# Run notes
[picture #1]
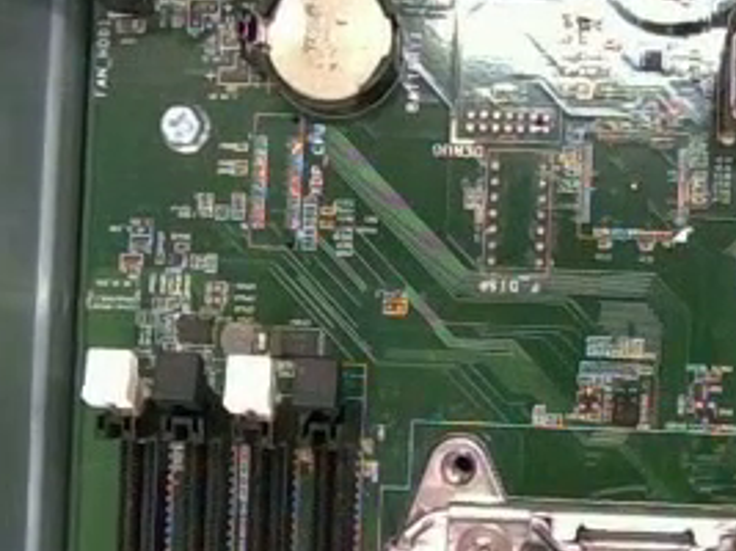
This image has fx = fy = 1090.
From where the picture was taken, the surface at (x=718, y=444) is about 16.5 cm away.
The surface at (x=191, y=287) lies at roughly 18.3 cm from the camera.
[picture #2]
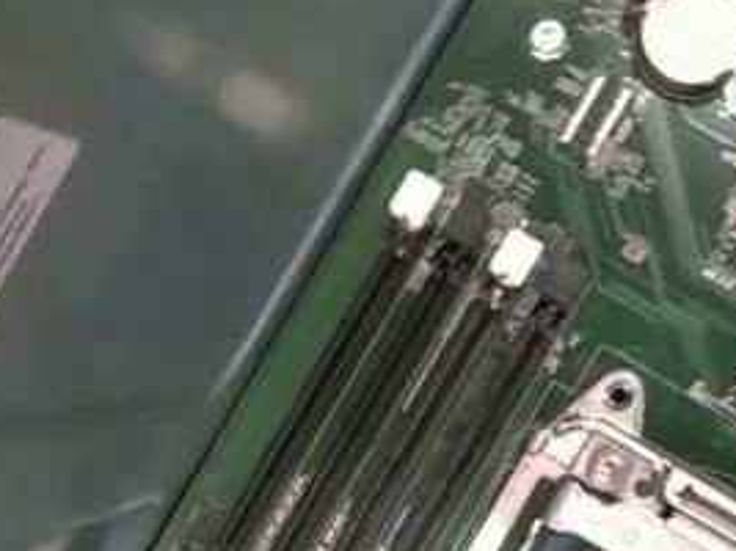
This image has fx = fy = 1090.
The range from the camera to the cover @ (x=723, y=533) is 19.2 cm.
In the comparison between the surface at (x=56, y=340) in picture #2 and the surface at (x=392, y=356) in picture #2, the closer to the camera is the surface at (x=56, y=340) in picture #2.
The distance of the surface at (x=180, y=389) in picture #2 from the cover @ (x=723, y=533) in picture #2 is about 10.0 cm.
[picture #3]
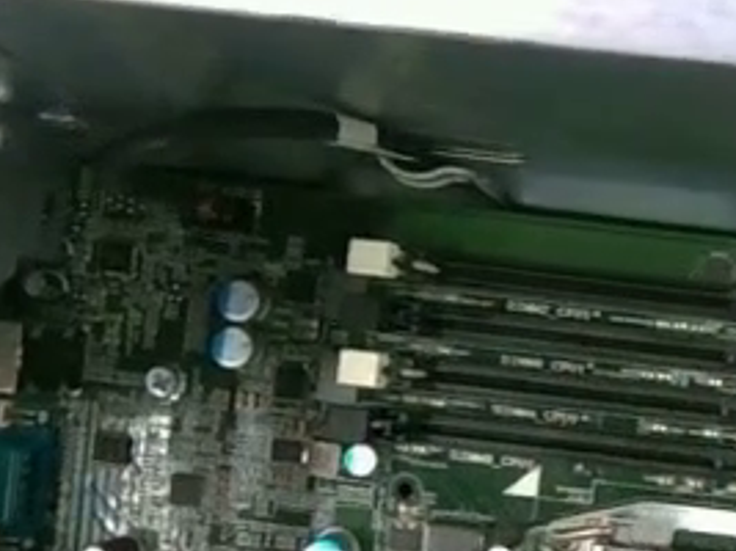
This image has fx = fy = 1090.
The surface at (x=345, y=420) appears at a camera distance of 19.7 cm.
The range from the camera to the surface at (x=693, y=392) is 20.3 cm.
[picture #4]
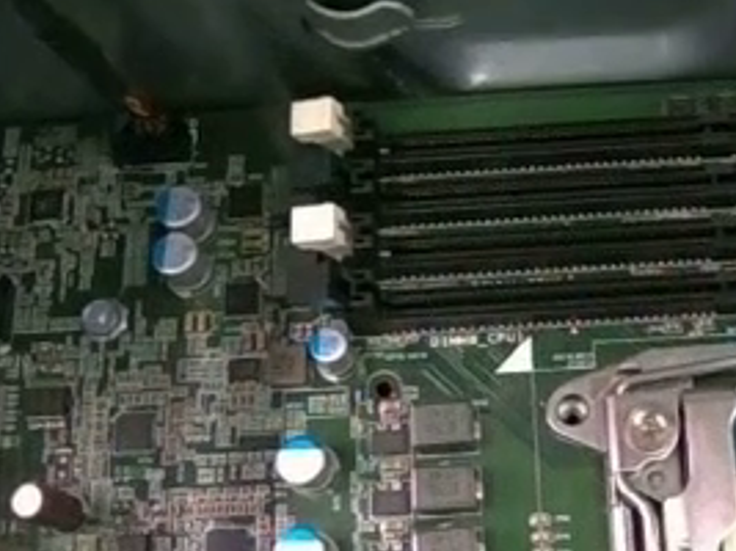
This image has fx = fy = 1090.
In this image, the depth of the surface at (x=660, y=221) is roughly 18.9 cm.
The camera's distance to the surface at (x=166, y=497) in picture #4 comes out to 19.0 cm.
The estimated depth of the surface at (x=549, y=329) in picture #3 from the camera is 20.8 cm.
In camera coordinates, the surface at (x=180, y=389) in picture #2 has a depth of 19.1 cm.
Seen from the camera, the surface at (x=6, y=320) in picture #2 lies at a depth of 12.3 cm.
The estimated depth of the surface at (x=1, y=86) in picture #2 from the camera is 9.9 cm.
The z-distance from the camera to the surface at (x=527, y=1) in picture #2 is 21.3 cm.
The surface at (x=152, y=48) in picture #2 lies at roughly 12.0 cm from the camera.
